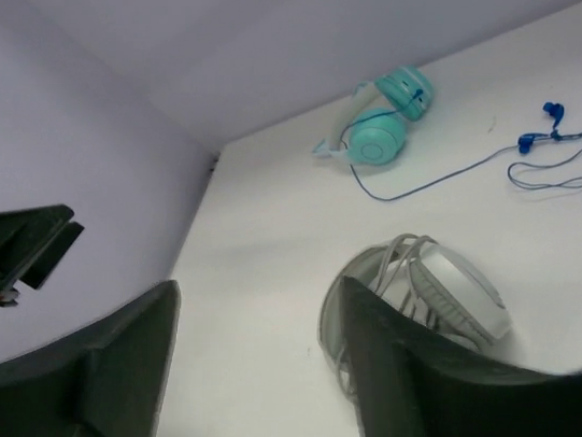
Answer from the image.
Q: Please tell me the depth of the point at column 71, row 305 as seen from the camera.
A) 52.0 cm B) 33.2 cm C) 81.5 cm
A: C)
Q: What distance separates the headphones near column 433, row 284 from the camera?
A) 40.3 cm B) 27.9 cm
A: A)
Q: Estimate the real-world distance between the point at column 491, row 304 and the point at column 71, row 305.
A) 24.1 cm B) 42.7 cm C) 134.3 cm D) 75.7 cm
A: D)
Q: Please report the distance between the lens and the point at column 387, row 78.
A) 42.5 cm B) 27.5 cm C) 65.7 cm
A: C)
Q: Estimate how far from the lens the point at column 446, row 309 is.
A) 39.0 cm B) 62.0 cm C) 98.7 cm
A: A)
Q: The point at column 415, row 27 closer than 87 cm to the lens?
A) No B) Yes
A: B)
